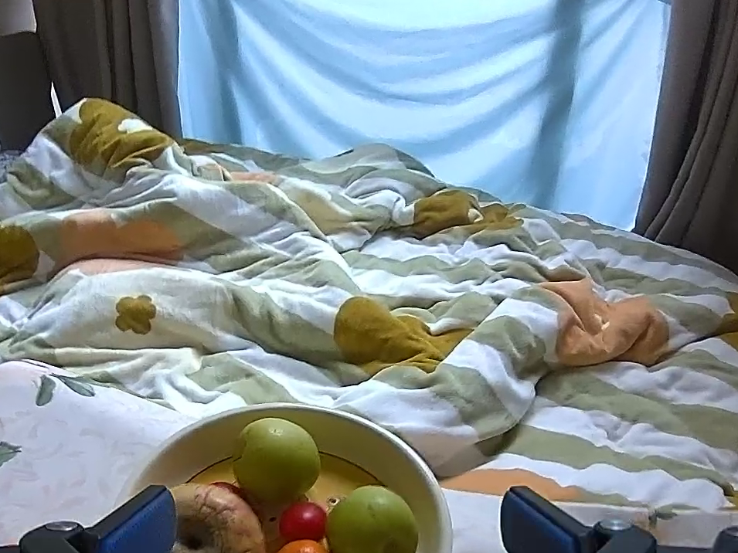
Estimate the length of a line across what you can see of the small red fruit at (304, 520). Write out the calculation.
Real size ≈ 2.7 cm
Endpoints: (279, 523), (326, 519)
Size in pixels = √((326 − 279)² + (523 − 519)²) = 47 px
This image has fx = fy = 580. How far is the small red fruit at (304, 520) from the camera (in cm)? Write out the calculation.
Distance = focal length × real size ÷ size in pixels = 580 × 2.7 ÷ 47 = 33.3 cm
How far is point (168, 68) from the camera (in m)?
1.38
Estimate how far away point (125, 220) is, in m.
0.93
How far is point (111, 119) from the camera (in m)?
1.09
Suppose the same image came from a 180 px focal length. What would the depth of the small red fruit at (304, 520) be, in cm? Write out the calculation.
Distance = focal length × real size ÷ size in pixels = 180 × 2.7 ÷ 47 = 10.3 cm
